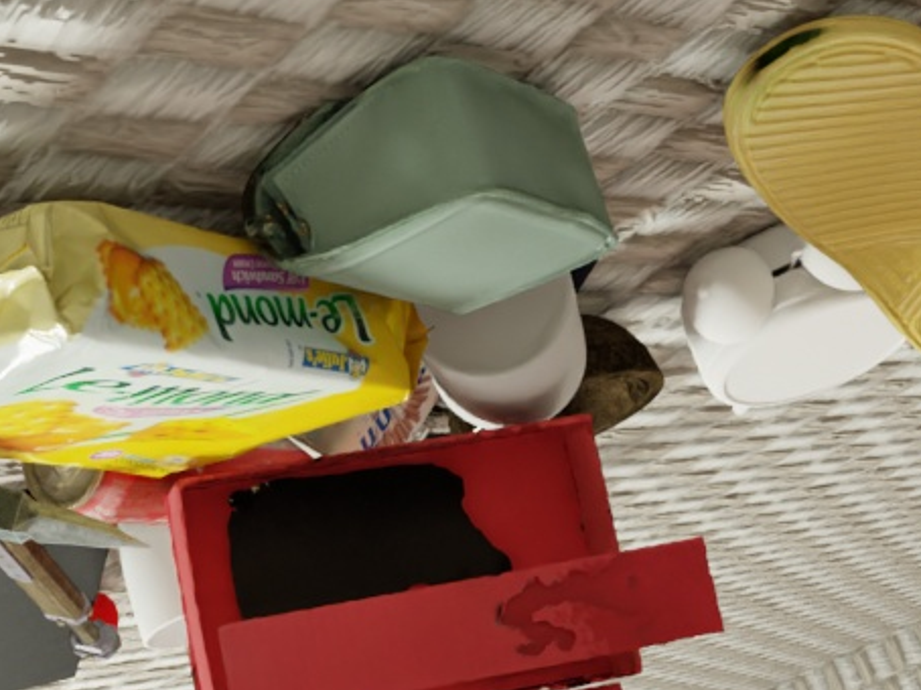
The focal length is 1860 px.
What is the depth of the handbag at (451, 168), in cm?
74.3
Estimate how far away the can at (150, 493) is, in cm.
94.9
